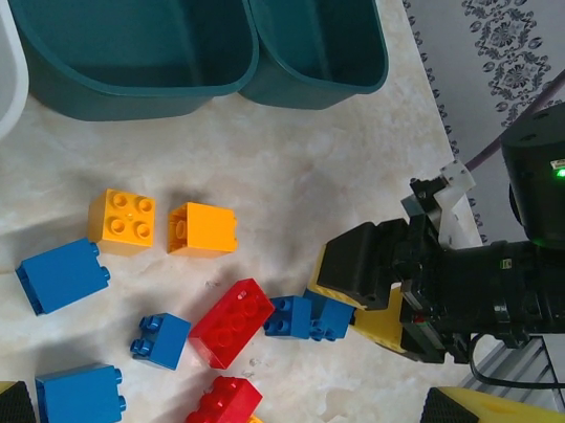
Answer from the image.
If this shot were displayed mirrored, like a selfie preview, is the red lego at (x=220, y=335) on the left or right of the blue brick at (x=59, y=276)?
left
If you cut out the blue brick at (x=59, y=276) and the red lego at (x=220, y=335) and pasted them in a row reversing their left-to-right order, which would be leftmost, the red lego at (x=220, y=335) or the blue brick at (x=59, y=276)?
the red lego
